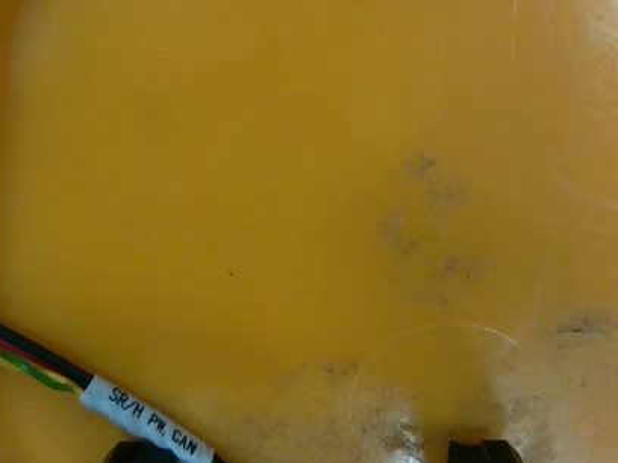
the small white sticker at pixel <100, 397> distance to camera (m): 0.091
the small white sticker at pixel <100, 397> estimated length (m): 0.023
